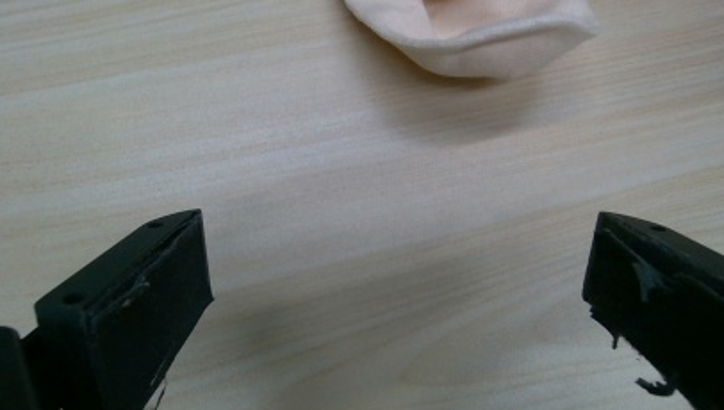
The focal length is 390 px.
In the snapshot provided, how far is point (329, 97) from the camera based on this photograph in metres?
0.136

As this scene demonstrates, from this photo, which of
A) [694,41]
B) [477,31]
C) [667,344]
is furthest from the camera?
[694,41]

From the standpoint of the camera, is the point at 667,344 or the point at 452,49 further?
the point at 452,49

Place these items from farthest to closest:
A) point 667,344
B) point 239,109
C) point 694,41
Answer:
point 694,41
point 239,109
point 667,344

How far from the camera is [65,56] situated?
0.434 ft

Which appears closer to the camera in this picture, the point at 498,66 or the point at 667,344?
the point at 667,344

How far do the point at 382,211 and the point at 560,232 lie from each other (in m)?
0.061

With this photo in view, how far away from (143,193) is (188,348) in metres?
0.051

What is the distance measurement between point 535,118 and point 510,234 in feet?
0.148

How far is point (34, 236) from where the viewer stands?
4.60 inches

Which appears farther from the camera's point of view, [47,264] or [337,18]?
[337,18]

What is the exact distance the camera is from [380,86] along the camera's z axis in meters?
0.139

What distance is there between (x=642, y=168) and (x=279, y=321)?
137mm

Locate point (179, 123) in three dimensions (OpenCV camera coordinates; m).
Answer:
(-0.062, -0.028, 0.129)

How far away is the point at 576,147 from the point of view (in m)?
0.139

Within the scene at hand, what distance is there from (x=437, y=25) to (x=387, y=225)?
0.264ft

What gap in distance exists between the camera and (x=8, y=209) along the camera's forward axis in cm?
11.8

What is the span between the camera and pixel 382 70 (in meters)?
0.141

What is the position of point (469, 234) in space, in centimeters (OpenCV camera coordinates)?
(3.6, 1.0, 12.8)

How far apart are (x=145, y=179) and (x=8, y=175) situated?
0.139 ft

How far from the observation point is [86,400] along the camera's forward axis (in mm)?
57

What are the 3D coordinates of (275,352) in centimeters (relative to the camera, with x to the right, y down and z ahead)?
(-2.6, 4.4, 11.4)

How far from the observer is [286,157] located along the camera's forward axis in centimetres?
12.9
